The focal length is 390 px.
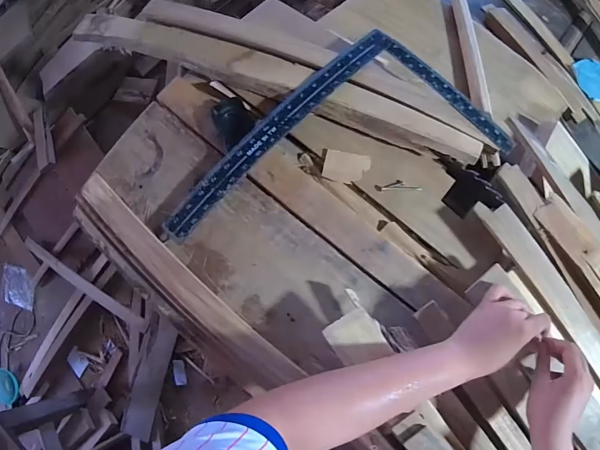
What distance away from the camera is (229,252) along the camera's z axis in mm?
540

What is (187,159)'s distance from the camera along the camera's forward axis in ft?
1.873

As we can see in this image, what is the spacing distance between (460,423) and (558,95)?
61.3 cm

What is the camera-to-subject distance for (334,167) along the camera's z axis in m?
0.562

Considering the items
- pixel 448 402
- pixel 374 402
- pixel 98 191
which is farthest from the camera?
pixel 98 191

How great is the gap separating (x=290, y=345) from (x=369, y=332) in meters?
0.124

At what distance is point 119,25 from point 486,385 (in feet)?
2.882

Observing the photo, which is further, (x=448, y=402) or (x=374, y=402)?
(x=448, y=402)

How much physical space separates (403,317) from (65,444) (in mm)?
1357

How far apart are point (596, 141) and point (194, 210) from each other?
2.526 feet

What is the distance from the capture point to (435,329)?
463mm

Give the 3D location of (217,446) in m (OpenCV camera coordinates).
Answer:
(-0.071, 0.166, 0.261)

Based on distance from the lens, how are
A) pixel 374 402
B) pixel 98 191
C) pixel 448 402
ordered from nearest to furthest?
pixel 374 402 < pixel 448 402 < pixel 98 191

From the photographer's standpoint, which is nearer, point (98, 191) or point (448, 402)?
point (448, 402)

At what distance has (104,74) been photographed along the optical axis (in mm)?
1536

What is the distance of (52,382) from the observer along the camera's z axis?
134.2 cm

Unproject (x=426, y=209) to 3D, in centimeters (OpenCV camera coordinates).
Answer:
(17.8, -2.4, 53.4)

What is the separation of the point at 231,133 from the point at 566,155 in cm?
55.2

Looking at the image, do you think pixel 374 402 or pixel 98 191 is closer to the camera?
pixel 374 402

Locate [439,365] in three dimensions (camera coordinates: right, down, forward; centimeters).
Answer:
(14.9, 15.4, 38.7)

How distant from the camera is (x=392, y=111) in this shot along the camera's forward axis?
0.540 metres

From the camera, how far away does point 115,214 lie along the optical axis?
54.1cm

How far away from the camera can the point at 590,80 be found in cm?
64.1
